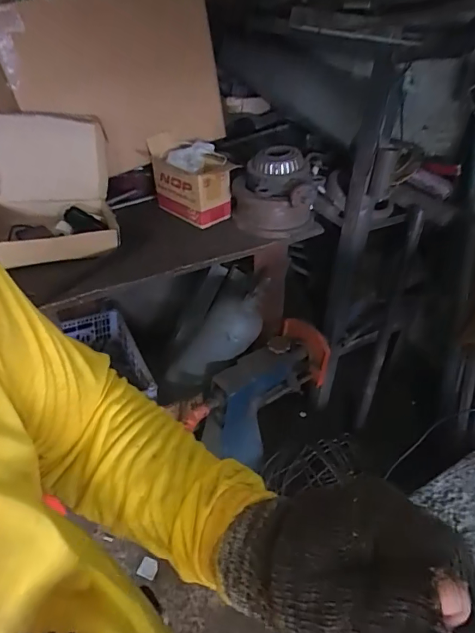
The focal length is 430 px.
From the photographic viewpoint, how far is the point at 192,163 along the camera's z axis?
1.149 meters

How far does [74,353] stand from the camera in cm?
30.6

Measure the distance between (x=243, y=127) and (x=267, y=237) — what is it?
0.634 metres

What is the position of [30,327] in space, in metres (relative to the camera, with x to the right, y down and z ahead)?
(-0.125, 0.006, 0.261)

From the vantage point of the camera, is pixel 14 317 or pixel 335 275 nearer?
pixel 14 317

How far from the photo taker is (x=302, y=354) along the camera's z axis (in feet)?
4.343

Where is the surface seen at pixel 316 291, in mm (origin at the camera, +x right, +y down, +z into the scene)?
(282, -89, 1552)

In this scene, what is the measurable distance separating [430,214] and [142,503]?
1.086 m

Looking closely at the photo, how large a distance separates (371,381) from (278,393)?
1.105 feet

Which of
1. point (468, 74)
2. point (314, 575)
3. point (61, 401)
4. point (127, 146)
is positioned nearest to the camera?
point (314, 575)

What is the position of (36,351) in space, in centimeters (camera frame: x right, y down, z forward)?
(-12.1, 2.1, 26.2)

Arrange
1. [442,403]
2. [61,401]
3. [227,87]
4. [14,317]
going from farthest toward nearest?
[227,87], [442,403], [61,401], [14,317]

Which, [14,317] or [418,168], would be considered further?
[418,168]

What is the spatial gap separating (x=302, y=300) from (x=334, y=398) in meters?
0.376

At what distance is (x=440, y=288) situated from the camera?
132.4 centimetres

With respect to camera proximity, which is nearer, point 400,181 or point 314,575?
point 314,575

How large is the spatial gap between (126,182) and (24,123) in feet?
0.981

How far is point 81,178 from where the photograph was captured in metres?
1.105

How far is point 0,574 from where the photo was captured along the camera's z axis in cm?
18.5

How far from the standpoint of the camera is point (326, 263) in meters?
1.437

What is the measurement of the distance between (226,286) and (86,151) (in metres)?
0.519

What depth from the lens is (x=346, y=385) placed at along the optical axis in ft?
4.821

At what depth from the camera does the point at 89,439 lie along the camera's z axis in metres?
0.306
